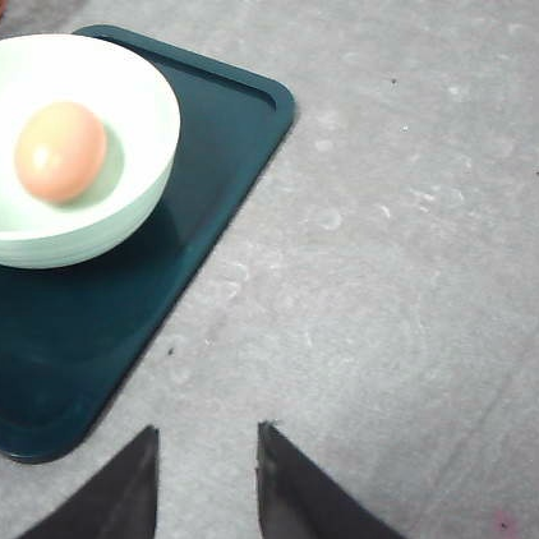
<question>More than 20 millimeters wide: is that true of the egg? Format: JSON</question>
<answer>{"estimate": true}</answer>
<question>Looking at this photo, what's the depth of the tray at pixel column 14, row 354? Report lengths in millimetres. Format: JSON</question>
<answer>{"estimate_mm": 270}</answer>
<question>Estimate, in the real 3D scene, the distance from the tray at pixel column 14, row 354 to the egg at pixel column 63, row 141. Report lengths in millimetres. Format: JSON</question>
<answer>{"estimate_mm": 106}</answer>
<question>What's the range from the camera to the egg? Report lengths in millimetres. Format: JSON</question>
<answer>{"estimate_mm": 283}</answer>
